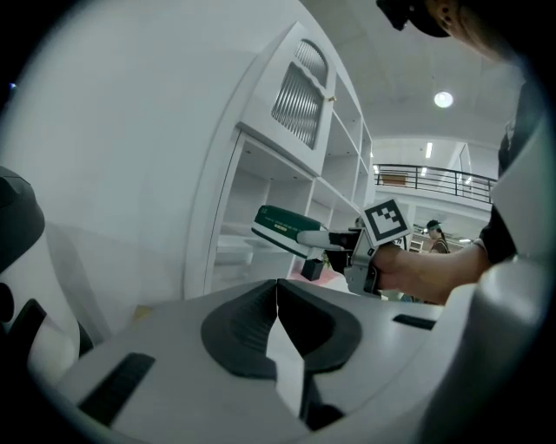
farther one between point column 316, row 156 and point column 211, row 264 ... Point column 316, row 156.
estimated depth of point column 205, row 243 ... 9.4 inches.
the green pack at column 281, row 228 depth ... 10.9 inches.
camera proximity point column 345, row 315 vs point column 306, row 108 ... Point column 345, row 315.
